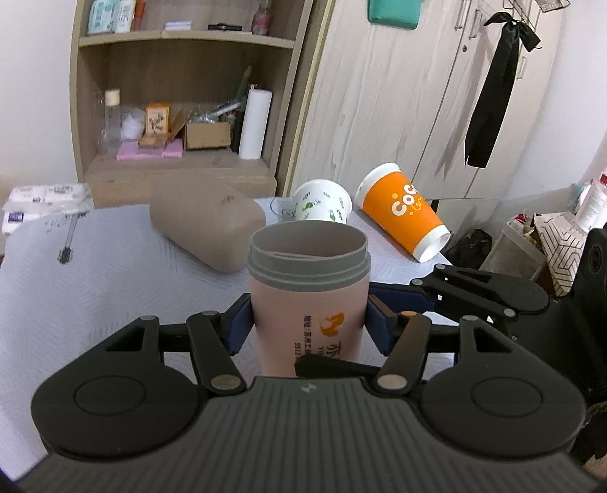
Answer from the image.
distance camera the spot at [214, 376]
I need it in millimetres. About 62 millimetres
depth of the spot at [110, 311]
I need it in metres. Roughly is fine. About 0.20 metres
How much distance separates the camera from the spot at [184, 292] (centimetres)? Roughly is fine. About 24 centimetres
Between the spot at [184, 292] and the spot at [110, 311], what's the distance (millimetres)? About 74 millimetres
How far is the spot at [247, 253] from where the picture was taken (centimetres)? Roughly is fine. About 26 centimetres
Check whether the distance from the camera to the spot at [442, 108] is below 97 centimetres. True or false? True
